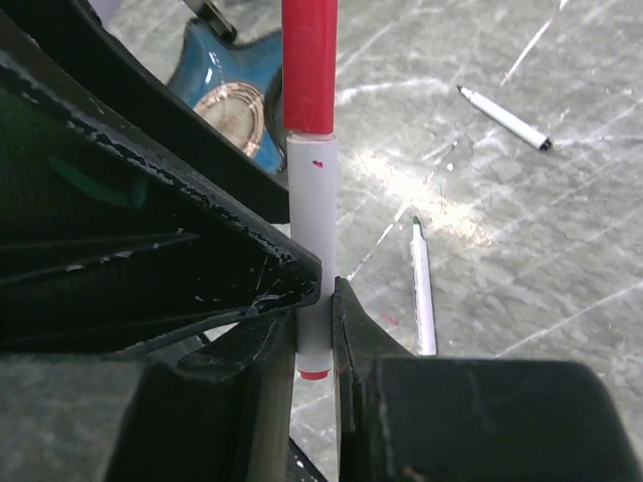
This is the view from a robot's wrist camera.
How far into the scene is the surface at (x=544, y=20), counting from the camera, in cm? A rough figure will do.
approximately 31 centimeters
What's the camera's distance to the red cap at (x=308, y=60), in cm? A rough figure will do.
approximately 9 centimeters
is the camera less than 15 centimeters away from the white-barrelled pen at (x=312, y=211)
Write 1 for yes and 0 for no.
1
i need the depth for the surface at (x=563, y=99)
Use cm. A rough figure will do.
approximately 29 centimeters
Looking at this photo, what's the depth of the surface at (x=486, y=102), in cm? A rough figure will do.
approximately 31 centimeters
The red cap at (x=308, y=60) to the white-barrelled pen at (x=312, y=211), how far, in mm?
approximately 38 millimeters
